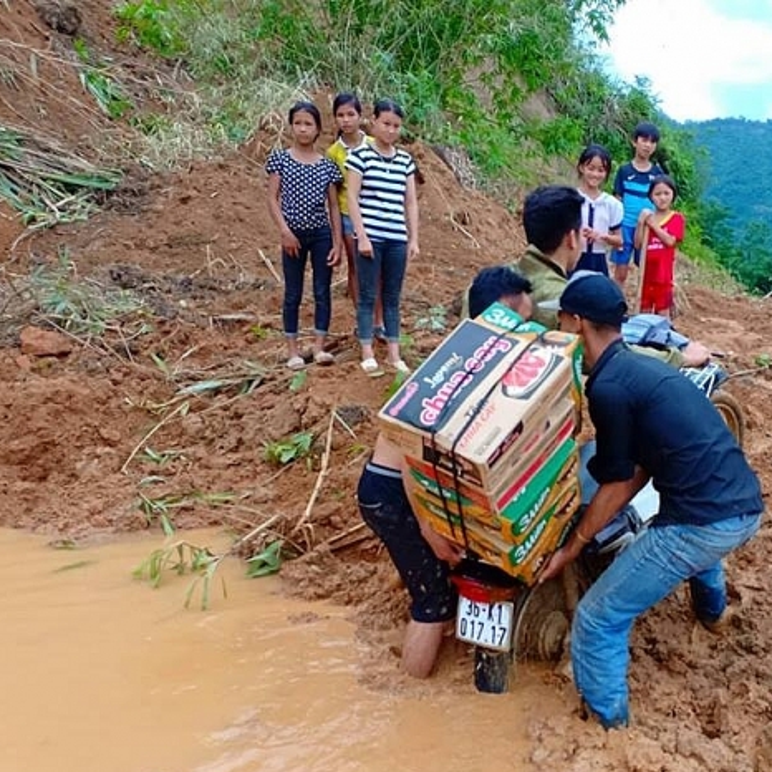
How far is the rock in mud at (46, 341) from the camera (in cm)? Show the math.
Endpoints: (19, 337), (72, 350)
True size: about 37.3 cm
Size in the image = sqrt((72 - 19)^2 + (350 - 337)^2) = 55 px
Focal length: about 900 px
Distance = focal length * true size / size in the image = 900 * 37.3 / 55 = 610.4 cm
